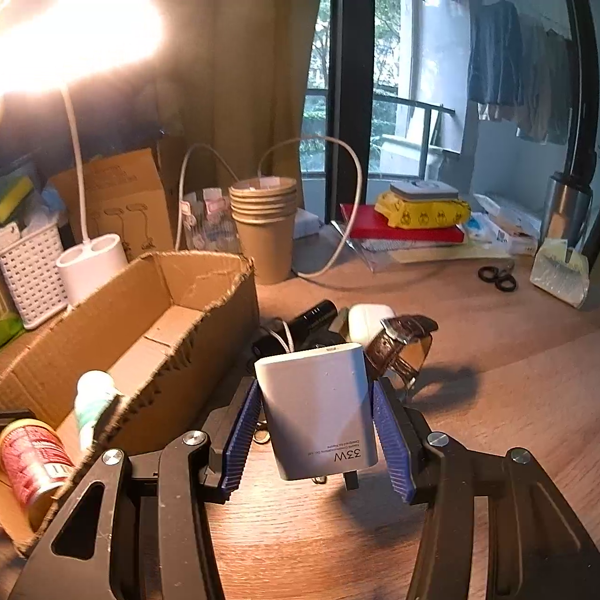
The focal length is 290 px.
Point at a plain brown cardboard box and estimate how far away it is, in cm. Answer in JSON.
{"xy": [141, 300], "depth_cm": 24.7}
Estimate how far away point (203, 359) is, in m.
0.18
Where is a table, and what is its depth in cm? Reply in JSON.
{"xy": [507, 422], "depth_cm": 17.7}
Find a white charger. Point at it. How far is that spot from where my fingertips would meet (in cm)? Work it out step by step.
Where the fingertips would meet: pixel (317, 387), depth: about 12.9 cm
White charger: pixel (319, 406), depth: about 11.2 cm
Forward = object depth - fingertip depth = 11.2 - 12.9 = -1.7 cm
Right of the fingertips: about 0.1 cm
Down from the fingertips: about 0.3 cm
Total distance = sqrt(forward^2 + right^2 + down^2) = sqrt((-1.7)^2 + 0.1^2 + 0.3^2) = 1.7 cm
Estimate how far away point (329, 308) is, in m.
0.27
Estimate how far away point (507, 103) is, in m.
0.91
